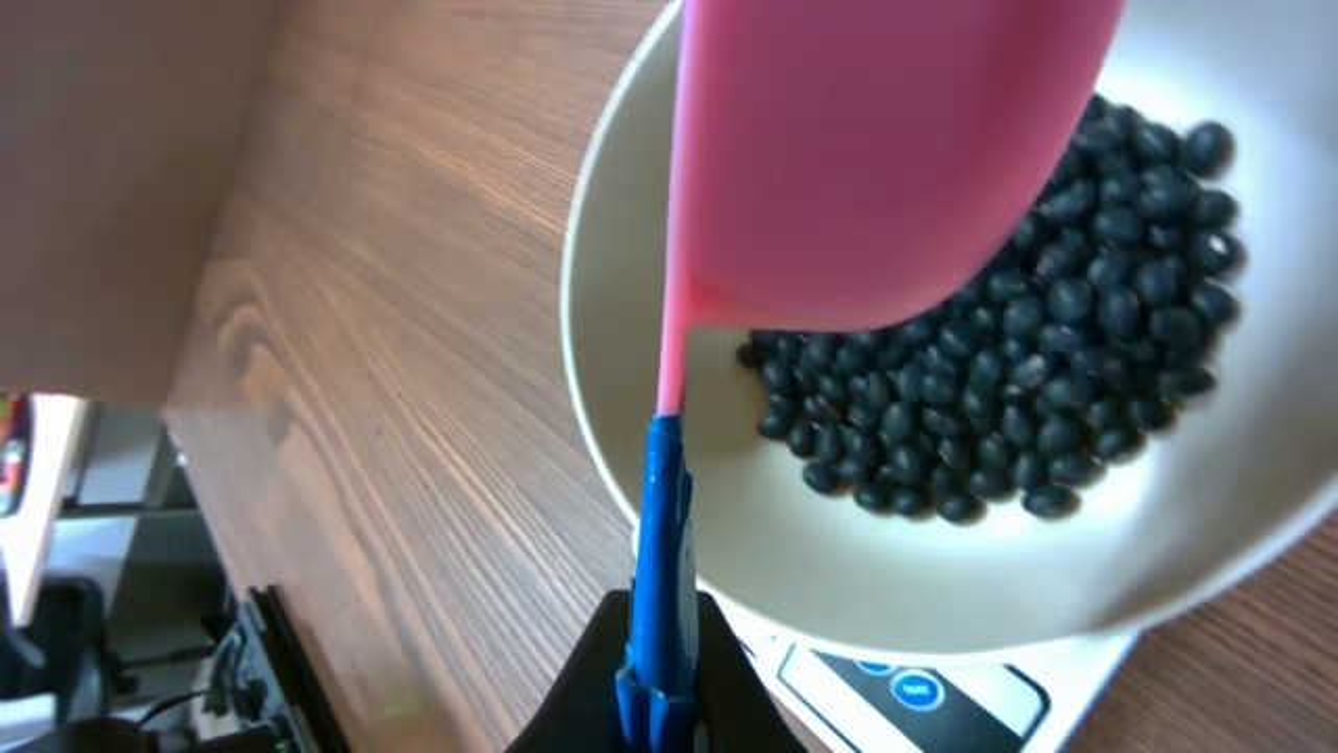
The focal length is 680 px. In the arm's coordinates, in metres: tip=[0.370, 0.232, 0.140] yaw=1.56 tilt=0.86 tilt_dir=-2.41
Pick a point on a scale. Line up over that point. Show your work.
Scale: at (870, 708)
Going straight down, the gripper lands at: (855, 576)
Error right in the image: about -0.023 m (measured parallel to the ground, though from here the point appears right of the landing spot)
Error up in the image: about -0.046 m
Image right, in the arm's axes = (cos(yaw), sin(yaw)) = (cos(1.56), sin(1.56)) = (0.011, 1.000)
Image up, in the arm's axes = (-sin(yaw), cos(yaw)) = (-1.000, 0.011)
Move = error right * image right + error up * image up = -0.023 * (0.011, 1.000) + (-0.046) * (-1.000, 0.011) = (0.046, -0.024) m
Goal = tip + move = (0.370, 0.232) + (0.046, -0.024) = (0.416, 0.208) m
Length of the move = sqrt(0.046^2 + (-0.024)^2) = 0.052 m
Lined up before the move (within 0.02 m)? 0.052 >= 0.02, so no
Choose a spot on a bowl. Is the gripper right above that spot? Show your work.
Bowl: at (916, 592)
Going straight down, the gripper lands at: (855, 576)
Error right in the image: about 0.013 m
Error up in the image: about -0.002 m
Image right, in the arm's axes = (cos(yaw), sin(yaw)) = (cos(1.56), sin(1.56)) = (0.011, 1.000)
Image up, in the arm's axes = (-sin(yaw), cos(yaw)) = (-1.000, 0.011)
Move = error right * image right + error up * image up = 0.013 * (0.011, 1.000) + (-0.002) * (-1.000, 0.011) = (0.002, 0.013) m
Goal = tip + move = (0.370, 0.232) + (0.002, 0.013) = (0.372, 0.245) m
Length of the move = sqrt(0.002^2 + 0.013^2) = 0.013 m
Lined up (within 0.02 m)? 0.013 < 0.02, so yes
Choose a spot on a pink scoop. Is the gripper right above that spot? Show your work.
Pink scoop: at (874, 116)
Going straight down, the gripper lands at: (855, 576)
Error right in the image: about 0.036 m
Error up in the image: about 0.061 m
Image right, in the arm's axes = (cos(yaw), sin(yaw)) = (cos(1.56), sin(1.56)) = (0.011, 1.000)
Image up, in the arm's axes = (-sin(yaw), cos(yaw)) = (-1.000, 0.011)
Move = error right * image right + error up * image up = 0.036 * (0.011, 1.000) + 0.061 * (-1.000, 0.011) = (-0.061, 0.037) m
Goal = tip + move = (0.370, 0.232) + (-0.061, 0.037) = (0.309, 0.269) m
Length of the move = sqrt((-0.061)^2 + 0.037^2) = 0.071 m
Lined up (within 0.02 m)? 0.071 >= 0.02, so no
